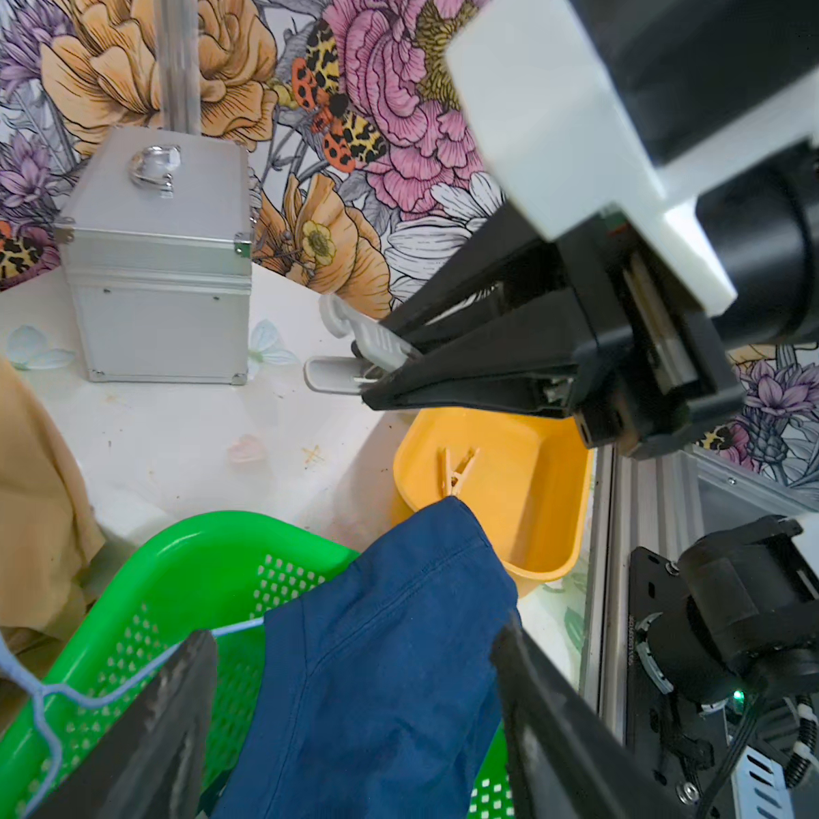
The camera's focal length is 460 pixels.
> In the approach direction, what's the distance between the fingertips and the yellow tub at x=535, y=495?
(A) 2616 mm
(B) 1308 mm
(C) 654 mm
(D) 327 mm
D
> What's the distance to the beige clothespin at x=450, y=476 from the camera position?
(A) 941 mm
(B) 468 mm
B
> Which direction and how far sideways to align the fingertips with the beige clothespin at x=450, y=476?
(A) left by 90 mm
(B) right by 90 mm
B
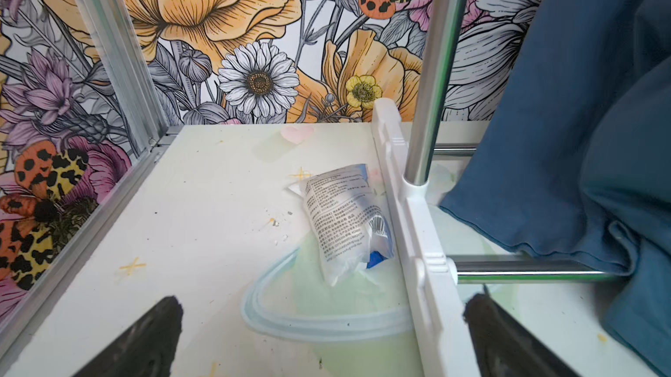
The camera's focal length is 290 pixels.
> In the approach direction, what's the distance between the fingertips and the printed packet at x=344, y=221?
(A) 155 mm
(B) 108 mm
A
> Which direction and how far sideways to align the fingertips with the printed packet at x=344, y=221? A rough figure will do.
Right by 15 mm
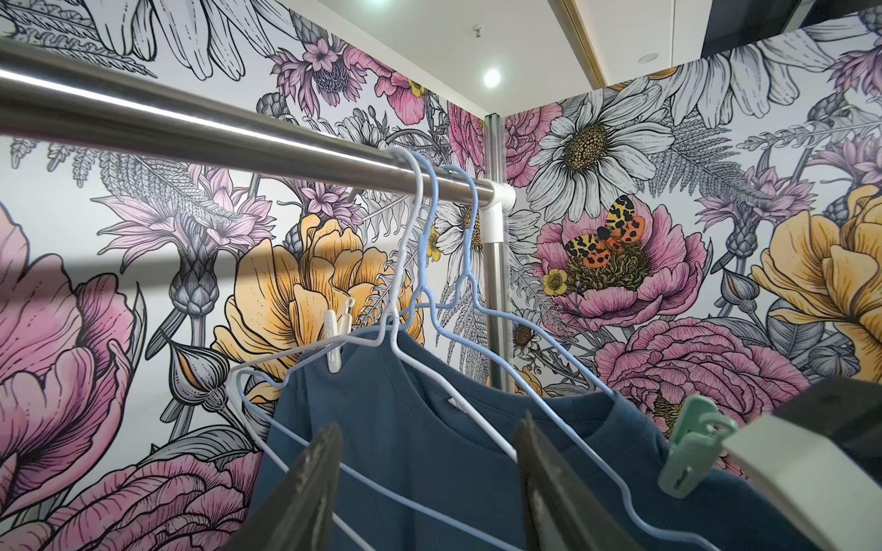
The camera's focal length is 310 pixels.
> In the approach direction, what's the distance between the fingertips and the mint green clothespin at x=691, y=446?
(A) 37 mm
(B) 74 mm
A
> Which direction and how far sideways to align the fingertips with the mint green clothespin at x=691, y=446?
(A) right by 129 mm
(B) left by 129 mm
A
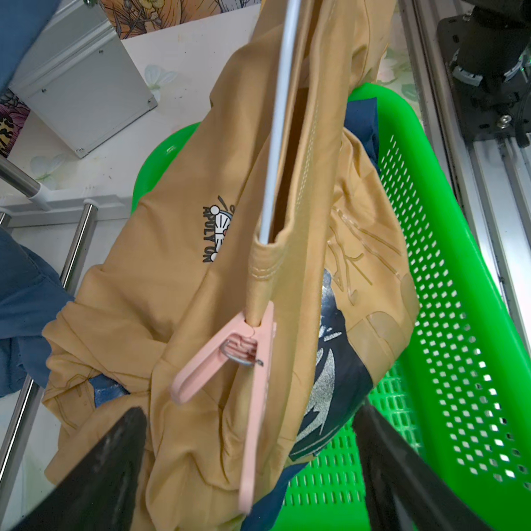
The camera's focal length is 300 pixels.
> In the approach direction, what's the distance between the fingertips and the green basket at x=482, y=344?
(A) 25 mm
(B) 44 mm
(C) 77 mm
C
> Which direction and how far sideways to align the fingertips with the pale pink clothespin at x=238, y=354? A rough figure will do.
Left by 7 mm
